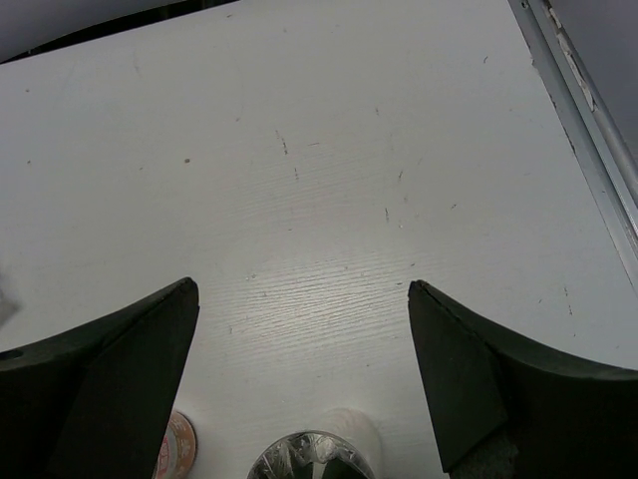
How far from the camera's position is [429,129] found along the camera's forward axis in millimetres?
402

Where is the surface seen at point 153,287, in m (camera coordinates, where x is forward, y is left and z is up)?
(0.396, 0.170, -0.043)

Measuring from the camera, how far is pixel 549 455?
0.064 m

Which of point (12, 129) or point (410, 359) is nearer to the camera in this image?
point (410, 359)

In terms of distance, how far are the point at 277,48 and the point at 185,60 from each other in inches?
4.60

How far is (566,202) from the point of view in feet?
1.174

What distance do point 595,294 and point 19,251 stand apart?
585 millimetres

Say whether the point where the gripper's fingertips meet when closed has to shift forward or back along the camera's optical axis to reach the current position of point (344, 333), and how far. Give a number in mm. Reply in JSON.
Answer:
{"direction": "forward", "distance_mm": 204}

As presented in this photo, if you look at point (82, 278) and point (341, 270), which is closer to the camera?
point (341, 270)

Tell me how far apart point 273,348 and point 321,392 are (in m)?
0.058

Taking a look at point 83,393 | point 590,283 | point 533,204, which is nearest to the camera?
point 83,393

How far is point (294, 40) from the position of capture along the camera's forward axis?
46.3 centimetres

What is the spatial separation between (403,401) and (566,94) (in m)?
0.353

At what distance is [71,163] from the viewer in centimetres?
46.0

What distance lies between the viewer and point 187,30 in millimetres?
495

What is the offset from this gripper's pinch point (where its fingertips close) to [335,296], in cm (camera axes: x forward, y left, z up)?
(21.6, -2.1, -3.1)

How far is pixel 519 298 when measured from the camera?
1.114 ft

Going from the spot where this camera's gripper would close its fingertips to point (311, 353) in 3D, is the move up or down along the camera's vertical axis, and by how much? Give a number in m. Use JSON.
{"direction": "down", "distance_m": 0.081}

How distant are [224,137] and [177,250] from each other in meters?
0.137

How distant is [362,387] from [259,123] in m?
0.296

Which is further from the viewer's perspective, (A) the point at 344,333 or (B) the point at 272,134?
(B) the point at 272,134

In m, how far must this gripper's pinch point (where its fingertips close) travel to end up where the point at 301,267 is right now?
0.229

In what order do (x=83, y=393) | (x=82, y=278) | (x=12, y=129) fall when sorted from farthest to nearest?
(x=12, y=129), (x=82, y=278), (x=83, y=393)

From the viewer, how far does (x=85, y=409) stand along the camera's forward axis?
78 millimetres

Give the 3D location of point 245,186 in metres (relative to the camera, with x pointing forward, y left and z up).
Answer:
(0.415, 0.078, 0.063)

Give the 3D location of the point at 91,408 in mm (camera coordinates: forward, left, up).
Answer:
(80, 47, -34)

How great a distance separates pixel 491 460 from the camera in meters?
0.080
